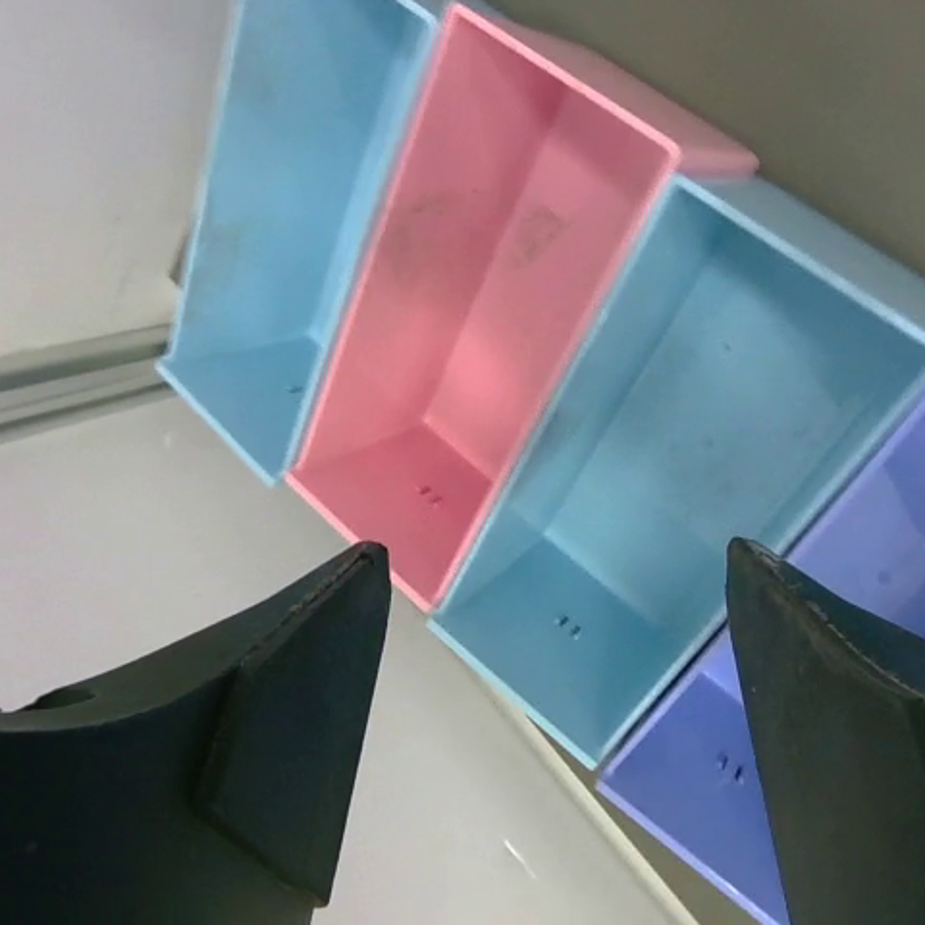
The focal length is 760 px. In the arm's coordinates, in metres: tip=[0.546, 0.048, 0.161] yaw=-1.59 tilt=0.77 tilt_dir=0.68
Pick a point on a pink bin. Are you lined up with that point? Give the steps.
Pink bin: at (542, 155)
Going straight down, the gripper lands at: (763, 421)
Offset right in the picture ≈ -0.083 m
Offset up in the picture ≈ 0.087 m
Picture right, in the arm's axes = (cos(yaw), sin(yaw)) = (cos(-1.59), sin(-1.59)) = (-0.019, -1.000)
Picture up, in the arm's axes = (-sin(yaw), cos(yaw)) = (1.000, -0.019)
Move = offset right · picture right + offset up · picture up = -0.083 · (-0.019, -1.000) + 0.087 · (1.000, -0.019) = (0.089, 0.081) m
New position = tip + move = (0.546, 0.048) + (0.089, 0.081) = (0.635, 0.129) m
Length of the move = √(0.089² + 0.081²) = 0.120 m
Lined up (within 0.02 m)? 0.120 ≥ 0.02, so no
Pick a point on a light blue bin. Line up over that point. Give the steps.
Light blue bin: at (760, 347)
Going straight down, the gripper lands at: (763, 421)
Offset right in the picture ≈ -0.002 m
Offset up in the picture ≈ 0.025 m
Picture right, in the arm's axes = (cos(yaw), sin(yaw)) = (cos(-1.59), sin(-1.59)) = (-0.019, -1.000)
Picture up, in the arm's axes = (-sin(yaw), cos(yaw)) = (1.000, -0.019)
Move = offset right · picture right + offset up · picture up = -0.002 · (-0.019, -1.000) + 0.025 · (1.000, -0.019) = (0.025, 0.002) m
New position = tip + move = (0.546, 0.048) + (0.025, 0.002) = (0.571, 0.050) m
Length of the move = √(0.025² + 0.002²) = 0.025 m
Already lined up (within 0.02 m)? 0.025 ≥ 0.02, so no
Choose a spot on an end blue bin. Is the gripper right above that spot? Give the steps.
End blue bin: at (322, 76)
Going straight down, the gripper lands at: (763, 421)
Offset right in the picture ≈ -0.147 m
Offset up in the picture ≈ 0.114 m
Picture right, in the arm's axes = (cos(yaw), sin(yaw)) = (cos(-1.59), sin(-1.59)) = (-0.019, -1.000)
Picture up, in the arm's axes = (-sin(yaw), cos(yaw)) = (1.000, -0.019)
Move = offset right · picture right + offset up · picture up = -0.147 · (-0.019, -1.000) + 0.114 · (1.000, -0.019) = (0.117, 0.145) m
New position = tip + move = (0.546, 0.048) + (0.117, 0.145) = (0.663, 0.193) m
Length of the move = √(0.117² + 0.145²) = 0.186 m
Lined up (within 0.02 m)? 0.186 ≥ 0.02, so no
